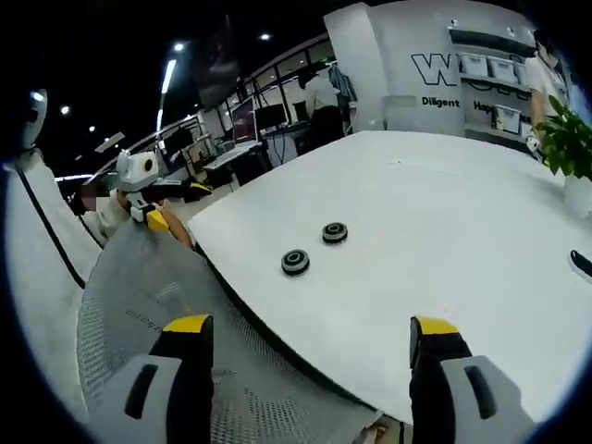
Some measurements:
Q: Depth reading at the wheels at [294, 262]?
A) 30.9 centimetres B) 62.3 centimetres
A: A
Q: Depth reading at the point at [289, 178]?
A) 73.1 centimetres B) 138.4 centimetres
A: A
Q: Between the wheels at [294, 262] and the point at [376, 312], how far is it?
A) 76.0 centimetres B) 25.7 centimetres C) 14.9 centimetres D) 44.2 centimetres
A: C
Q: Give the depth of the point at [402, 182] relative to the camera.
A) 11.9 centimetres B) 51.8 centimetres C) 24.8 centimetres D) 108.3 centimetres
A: B
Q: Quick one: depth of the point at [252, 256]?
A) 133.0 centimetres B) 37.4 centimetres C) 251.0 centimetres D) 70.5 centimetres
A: B
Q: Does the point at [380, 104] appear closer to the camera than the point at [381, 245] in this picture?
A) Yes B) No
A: B
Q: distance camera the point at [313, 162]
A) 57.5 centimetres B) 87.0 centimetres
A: B
